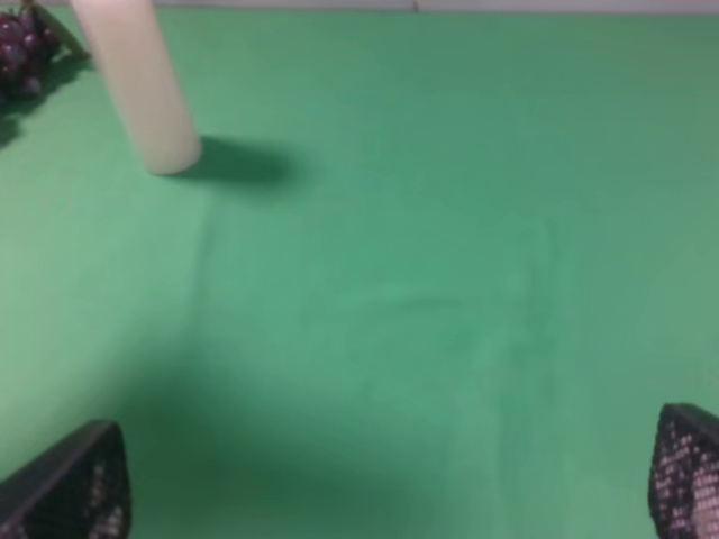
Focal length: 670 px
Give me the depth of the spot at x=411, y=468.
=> 359 millimeters
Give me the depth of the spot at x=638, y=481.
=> 344 millimeters
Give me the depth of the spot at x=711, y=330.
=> 396 millimeters
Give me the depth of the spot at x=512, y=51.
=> 598 millimeters
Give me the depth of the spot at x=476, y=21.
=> 632 millimeters
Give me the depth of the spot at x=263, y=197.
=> 509 millimeters
